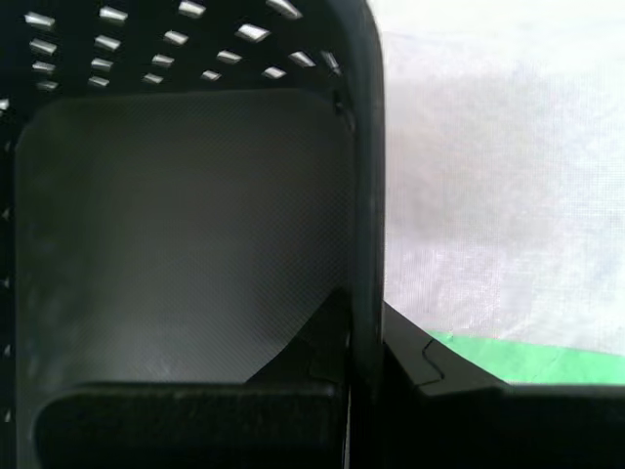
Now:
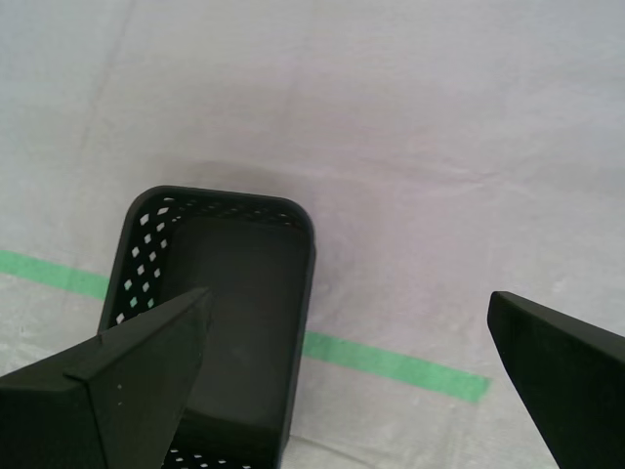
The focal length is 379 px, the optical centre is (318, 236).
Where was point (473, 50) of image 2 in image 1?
out of view
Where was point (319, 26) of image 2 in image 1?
out of view
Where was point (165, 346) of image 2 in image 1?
on the gripper
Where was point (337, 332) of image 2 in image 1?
[445, 323]
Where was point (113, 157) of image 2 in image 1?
hidden
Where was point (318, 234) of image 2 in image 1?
[387, 170]
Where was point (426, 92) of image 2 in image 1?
out of view
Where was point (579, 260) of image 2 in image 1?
out of view
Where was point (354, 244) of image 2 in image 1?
[450, 176]
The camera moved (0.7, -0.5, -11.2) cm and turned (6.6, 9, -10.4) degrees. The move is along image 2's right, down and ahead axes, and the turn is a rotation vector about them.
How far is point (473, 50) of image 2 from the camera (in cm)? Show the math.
In image 1: out of view, so can't triangulate
Depth by eye ≈ 31.5 cm
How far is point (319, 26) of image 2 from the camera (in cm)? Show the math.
In image 1: out of view, so can't triangulate
Depth by eye ≈ 33.9 cm
